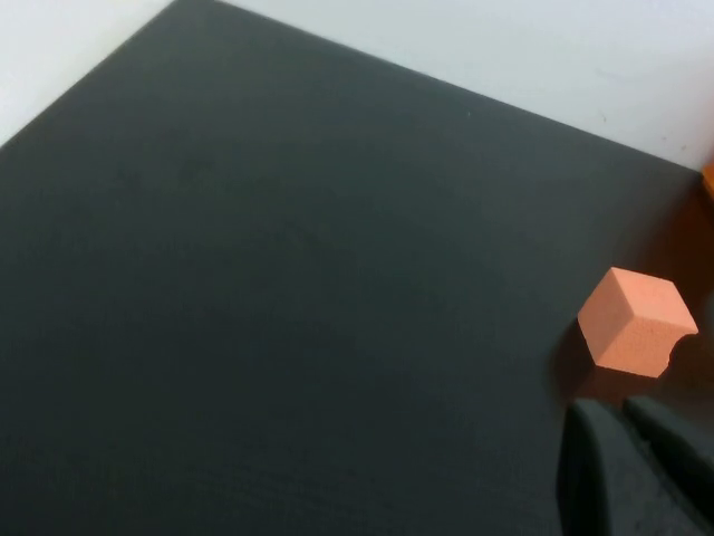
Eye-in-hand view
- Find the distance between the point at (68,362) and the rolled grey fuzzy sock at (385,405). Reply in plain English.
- I don't see the rolled grey fuzzy sock anywhere in the frame.
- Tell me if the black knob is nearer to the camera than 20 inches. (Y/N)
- I'd need a view that shows the black knob, and this one doesn't.
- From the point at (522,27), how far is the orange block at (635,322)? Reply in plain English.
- Estimated: 12.1 inches.
